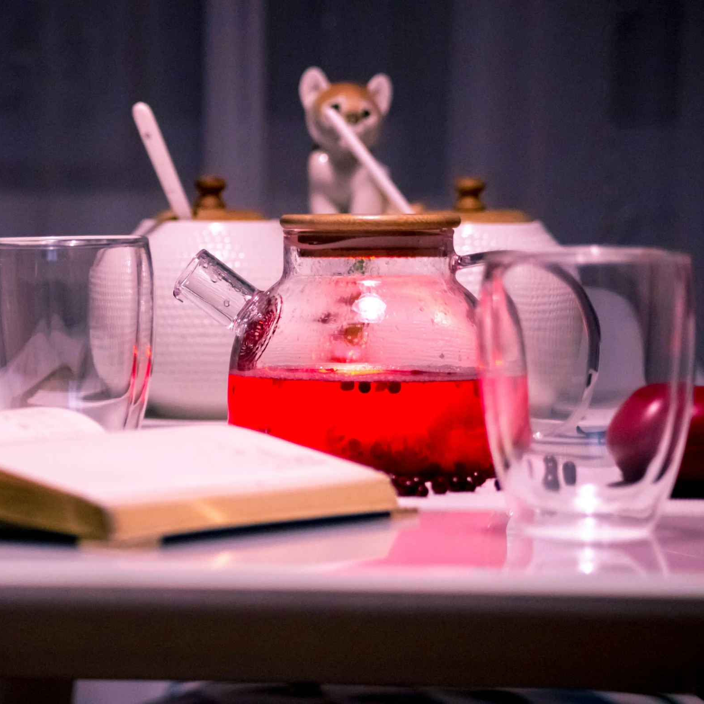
**Range to the white stirring stick at (162,160)? (in m) Roughly is fine. Number only.**
0.96

**Is the empty glass tumbler at (586,386) out past 1m from the camera? (yes/no)**
no

**closest to cam between the ceramic cat figurine at (328,152) and the glass teapot at (358,347)?**
glass teapot

